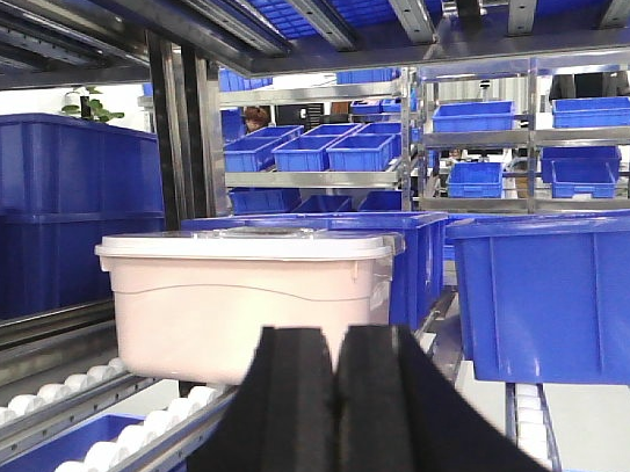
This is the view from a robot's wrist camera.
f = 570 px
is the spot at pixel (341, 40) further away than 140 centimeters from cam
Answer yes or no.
No.
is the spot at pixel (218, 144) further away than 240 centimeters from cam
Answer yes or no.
No.
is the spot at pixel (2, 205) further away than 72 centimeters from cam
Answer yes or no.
Yes.
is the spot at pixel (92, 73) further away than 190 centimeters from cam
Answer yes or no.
No.
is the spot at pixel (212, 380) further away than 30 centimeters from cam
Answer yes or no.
Yes.
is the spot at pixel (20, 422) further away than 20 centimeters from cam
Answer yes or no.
Yes.
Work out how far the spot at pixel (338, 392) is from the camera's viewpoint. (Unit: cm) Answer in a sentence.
The spot at pixel (338, 392) is at a depth of 9.9 centimeters.
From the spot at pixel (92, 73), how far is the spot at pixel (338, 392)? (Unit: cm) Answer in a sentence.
The actual distance between the spot at pixel (92, 73) and the spot at pixel (338, 392) is close to 119.0 centimeters.
